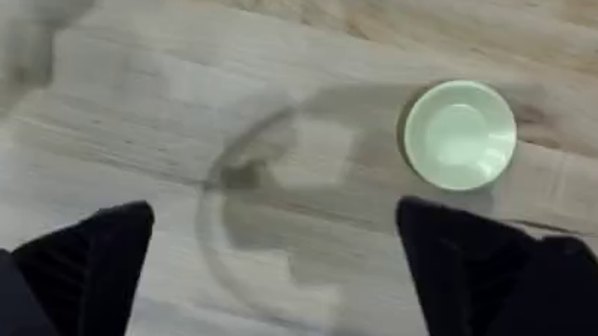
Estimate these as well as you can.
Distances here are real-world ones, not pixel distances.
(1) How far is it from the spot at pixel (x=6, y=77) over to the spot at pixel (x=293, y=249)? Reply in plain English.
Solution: I get 252 mm.
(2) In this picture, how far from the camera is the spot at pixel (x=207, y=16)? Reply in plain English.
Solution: That's 395 mm.
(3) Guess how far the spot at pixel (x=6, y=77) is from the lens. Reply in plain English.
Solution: 395 mm.
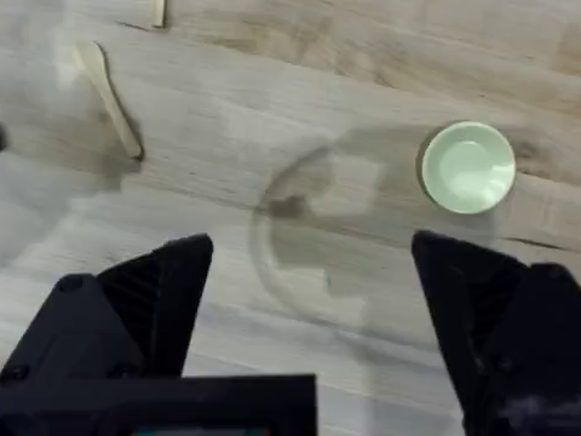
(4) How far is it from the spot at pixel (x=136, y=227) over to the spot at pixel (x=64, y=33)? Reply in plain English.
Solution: I get 183 mm.
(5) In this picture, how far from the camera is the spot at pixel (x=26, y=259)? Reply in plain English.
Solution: That's 429 mm.
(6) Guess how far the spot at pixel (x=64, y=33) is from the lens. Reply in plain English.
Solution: 399 mm.
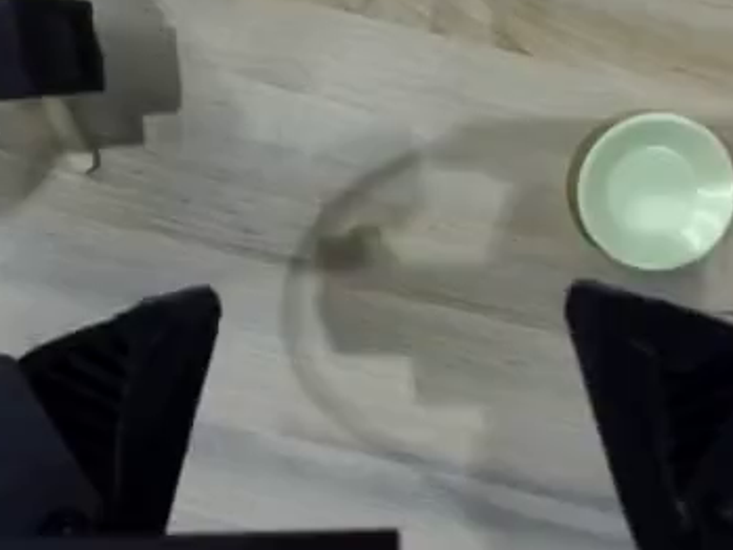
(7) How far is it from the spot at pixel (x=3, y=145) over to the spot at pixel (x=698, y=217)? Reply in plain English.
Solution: I get 364 mm.
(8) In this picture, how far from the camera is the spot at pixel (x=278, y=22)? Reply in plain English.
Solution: That's 393 mm.
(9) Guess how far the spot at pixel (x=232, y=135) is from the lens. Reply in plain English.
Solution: 402 mm.
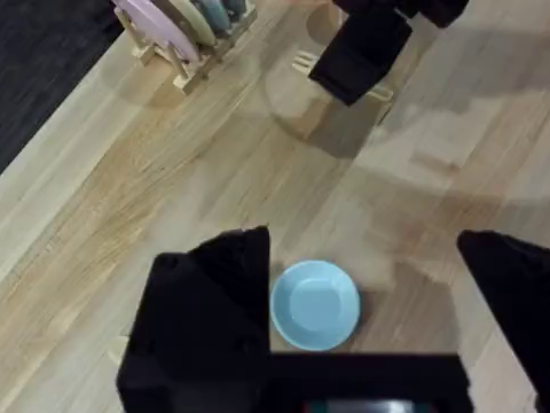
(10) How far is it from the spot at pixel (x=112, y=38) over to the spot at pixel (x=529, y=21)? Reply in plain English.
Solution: I get 1518 mm.
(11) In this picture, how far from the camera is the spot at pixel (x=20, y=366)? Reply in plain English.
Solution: That's 391 mm.
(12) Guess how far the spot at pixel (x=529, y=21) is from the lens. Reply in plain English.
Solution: 443 mm.
